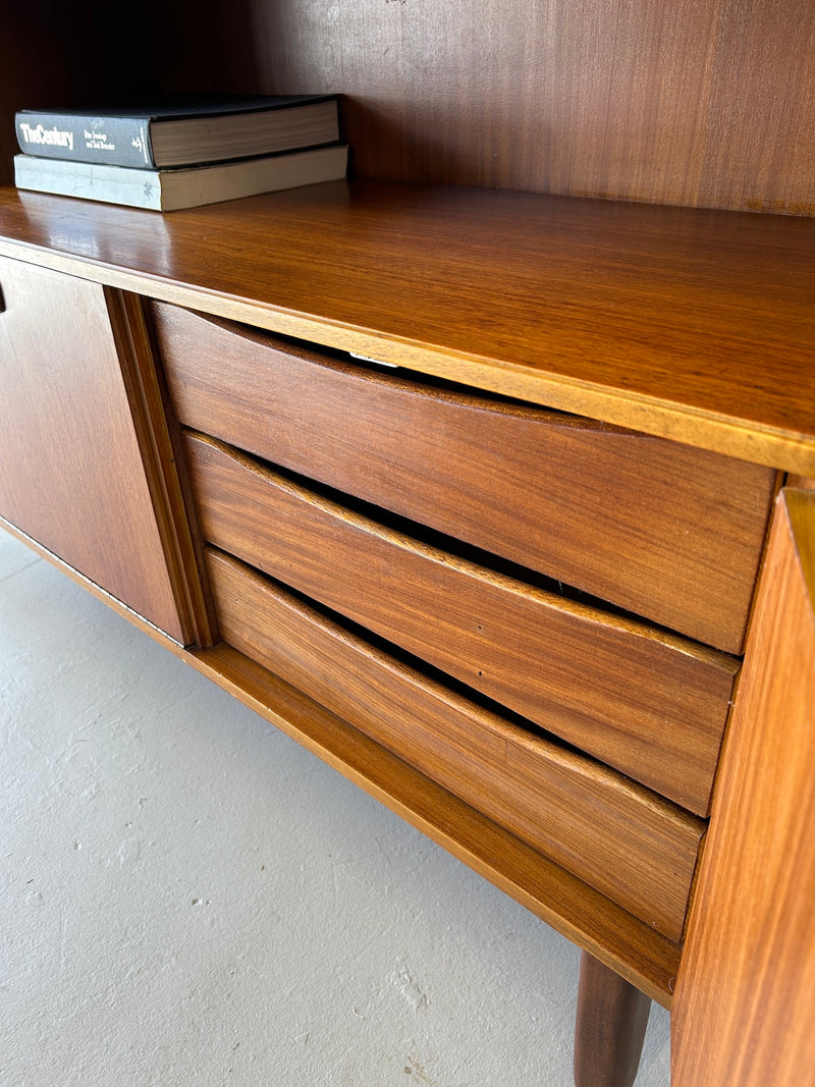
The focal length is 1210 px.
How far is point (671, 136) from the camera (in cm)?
92.5
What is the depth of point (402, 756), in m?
0.92
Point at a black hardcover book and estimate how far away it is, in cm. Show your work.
Position in the image: (180, 130)
Edge pixels: (17, 141), (337, 120)
Span in the image = sqrt((337 - 17)^2 + (141 - 120)^2) = 321 px
Real span: about 27.7 cm
Depth = focal length * real span / span in the image = 1210 * 27.7 / 321 = 104.4 cm
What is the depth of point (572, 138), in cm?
98.2
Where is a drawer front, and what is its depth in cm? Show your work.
Position in the image: (489, 473)
Edge pixels: (163, 356), (754, 568)
Span in the image = sqrt((754 - 163)^2 + (568 - 356)^2) = 628 px
Real span: about 38.4 cm
Depth = focal length * real span / span in the image = 1210 * 38.4 / 628 = 74.0 cm
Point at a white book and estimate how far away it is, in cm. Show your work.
Position in the image: (180, 179)
Edge pixels: (17, 185), (346, 166)
Span in the image = sqrt((346 - 17)^2 + (185 - 166)^2) = 330 px
Real span: about 29.0 cm
Depth = focal length * real span / span in the image = 1210 * 29.0 / 330 = 106.3 cm
